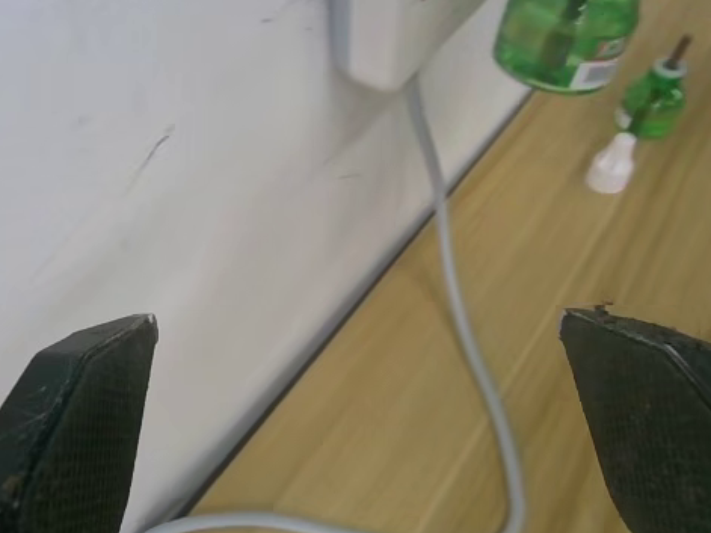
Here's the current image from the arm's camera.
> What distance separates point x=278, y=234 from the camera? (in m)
0.281 m
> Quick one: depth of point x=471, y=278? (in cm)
38.7 cm
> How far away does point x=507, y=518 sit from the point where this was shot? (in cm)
29.9 cm
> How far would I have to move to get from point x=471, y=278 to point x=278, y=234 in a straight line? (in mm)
154 mm
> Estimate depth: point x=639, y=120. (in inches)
17.9 in
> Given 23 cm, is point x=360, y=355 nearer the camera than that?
No
